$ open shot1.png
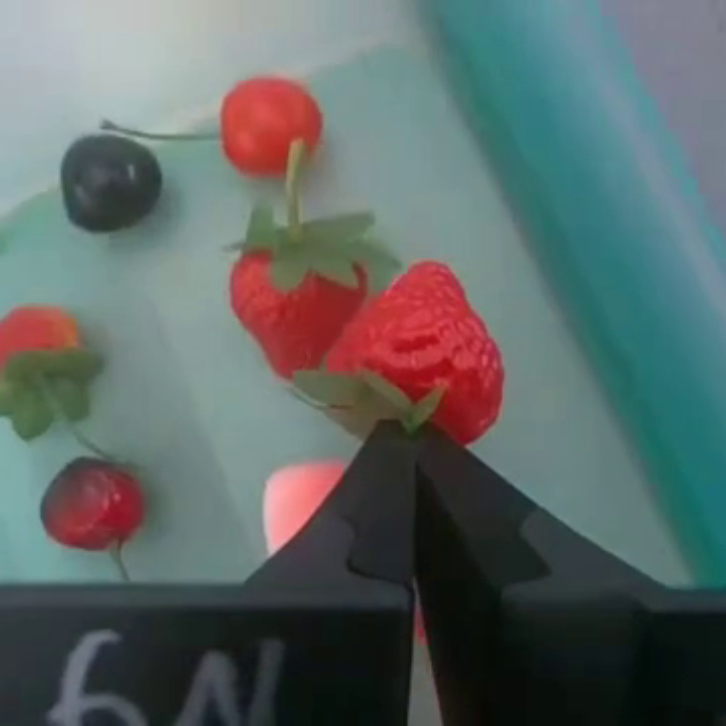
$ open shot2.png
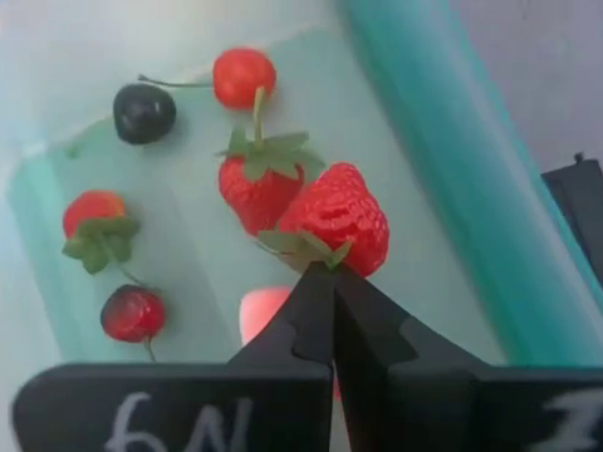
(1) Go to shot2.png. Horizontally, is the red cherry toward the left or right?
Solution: Left
